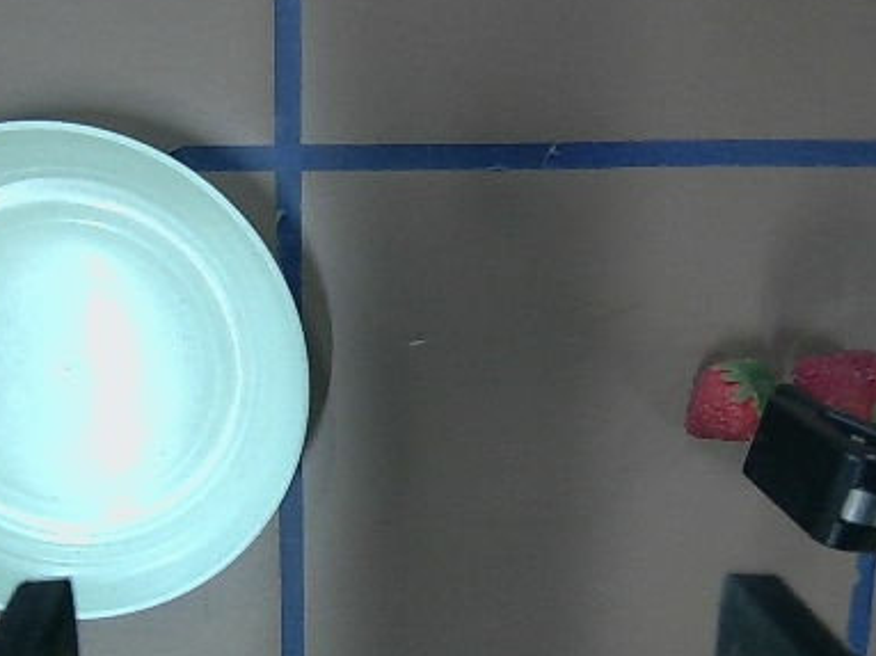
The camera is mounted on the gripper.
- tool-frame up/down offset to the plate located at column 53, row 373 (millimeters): down by 28
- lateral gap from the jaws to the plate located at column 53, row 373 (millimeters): left by 123
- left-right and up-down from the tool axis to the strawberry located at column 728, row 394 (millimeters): right by 135, then down by 28
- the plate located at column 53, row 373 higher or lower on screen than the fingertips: higher
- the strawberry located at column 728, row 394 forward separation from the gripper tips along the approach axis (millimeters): 239
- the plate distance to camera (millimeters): 427
